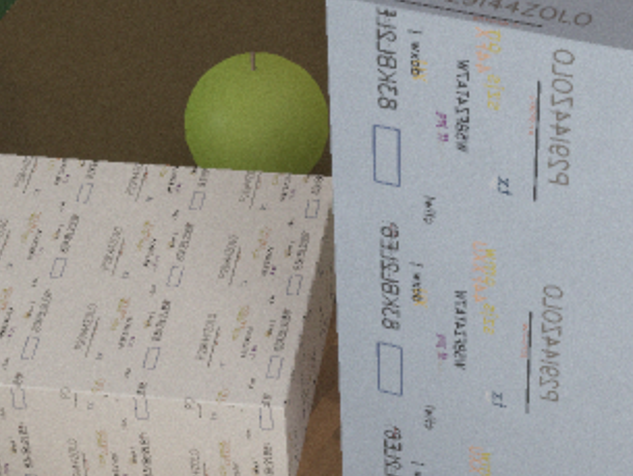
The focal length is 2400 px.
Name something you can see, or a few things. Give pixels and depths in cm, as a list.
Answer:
- box (100,327): 105.9 cm

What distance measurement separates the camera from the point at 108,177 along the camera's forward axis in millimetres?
1141

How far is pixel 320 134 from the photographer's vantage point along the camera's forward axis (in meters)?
1.203

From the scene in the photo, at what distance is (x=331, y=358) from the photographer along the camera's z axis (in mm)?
1128

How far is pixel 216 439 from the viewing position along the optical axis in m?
1.034

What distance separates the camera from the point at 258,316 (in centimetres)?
106.1

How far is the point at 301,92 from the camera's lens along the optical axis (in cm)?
119.5
